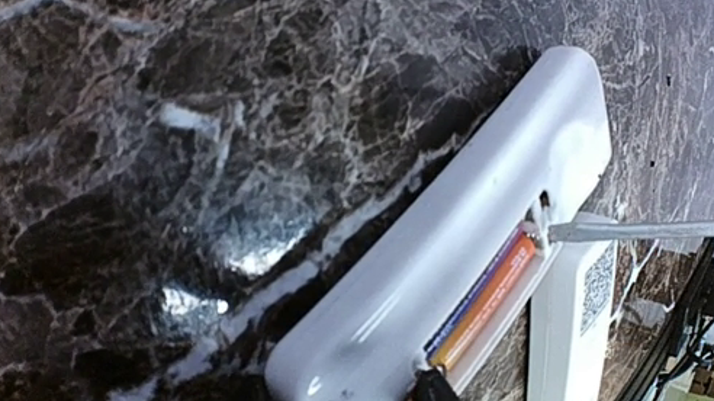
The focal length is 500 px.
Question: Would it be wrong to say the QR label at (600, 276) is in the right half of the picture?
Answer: no

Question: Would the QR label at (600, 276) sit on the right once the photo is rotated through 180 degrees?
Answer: no

